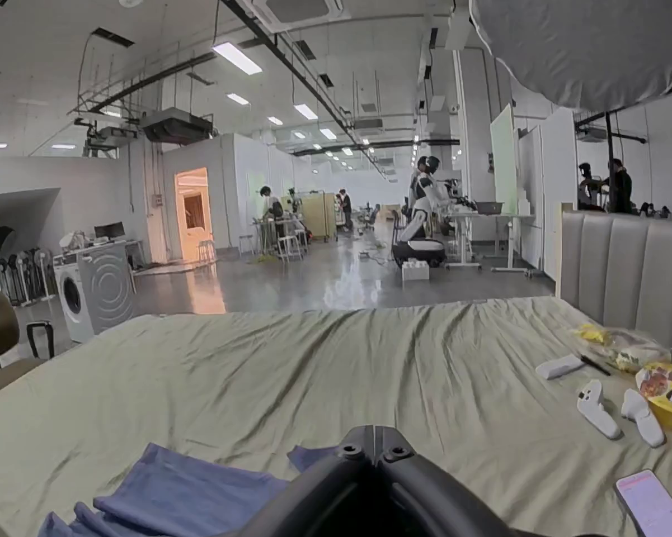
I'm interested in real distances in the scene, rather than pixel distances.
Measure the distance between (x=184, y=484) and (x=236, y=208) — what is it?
717.0 centimetres

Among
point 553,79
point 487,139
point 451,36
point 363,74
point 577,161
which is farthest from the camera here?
point 363,74

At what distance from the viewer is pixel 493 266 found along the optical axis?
3.765 meters

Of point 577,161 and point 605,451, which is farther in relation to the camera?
point 577,161

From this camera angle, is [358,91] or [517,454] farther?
[358,91]

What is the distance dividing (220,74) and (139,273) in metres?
4.836

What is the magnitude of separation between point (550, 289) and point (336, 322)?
2.623 metres

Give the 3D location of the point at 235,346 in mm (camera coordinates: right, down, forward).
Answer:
(-312, 234, 931)

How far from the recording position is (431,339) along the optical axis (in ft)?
2.781

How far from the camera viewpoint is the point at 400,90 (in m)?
6.960

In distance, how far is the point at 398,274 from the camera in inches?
157.66

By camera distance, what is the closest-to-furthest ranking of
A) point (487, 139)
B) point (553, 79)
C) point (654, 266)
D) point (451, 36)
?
point (654, 266) → point (553, 79) → point (451, 36) → point (487, 139)

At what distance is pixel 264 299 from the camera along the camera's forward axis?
11.641ft

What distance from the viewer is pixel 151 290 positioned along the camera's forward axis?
4762 mm

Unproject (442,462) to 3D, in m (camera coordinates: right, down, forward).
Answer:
(0.156, 0.295, 0.402)

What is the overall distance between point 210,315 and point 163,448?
859mm

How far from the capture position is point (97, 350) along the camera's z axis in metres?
0.986

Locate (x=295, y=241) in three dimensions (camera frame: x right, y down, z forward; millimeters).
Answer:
(-803, -529, 6198)

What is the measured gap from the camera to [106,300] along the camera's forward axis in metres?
2.358

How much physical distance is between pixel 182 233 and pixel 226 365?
24.114ft

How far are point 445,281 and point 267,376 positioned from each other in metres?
2.967

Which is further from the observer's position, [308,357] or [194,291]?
[194,291]

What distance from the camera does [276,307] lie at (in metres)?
3.203
